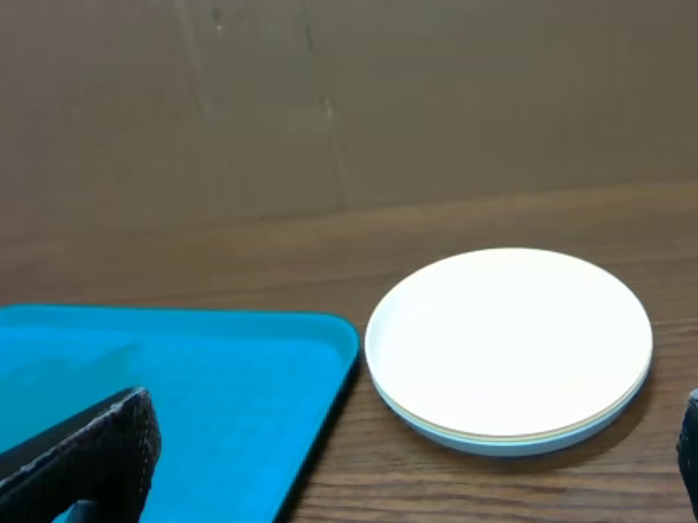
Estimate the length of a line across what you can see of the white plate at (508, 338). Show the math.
Real span ≈ 18.1 cm
Opposite edges: (365, 345), (651, 345)
Span in pixels = 651 - 365 = 286 px
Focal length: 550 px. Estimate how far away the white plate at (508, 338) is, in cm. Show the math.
Depth = focal length * real span / span in pixels = 550 * 18.1 / 286 = 34.8 cm
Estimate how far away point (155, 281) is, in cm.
56.8
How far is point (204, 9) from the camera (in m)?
0.586
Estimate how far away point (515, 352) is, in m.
0.367
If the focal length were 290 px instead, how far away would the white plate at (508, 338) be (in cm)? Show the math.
Depth = focal length * real span / span in pixels = 290 * 18.1 / 286 = 18.4 cm
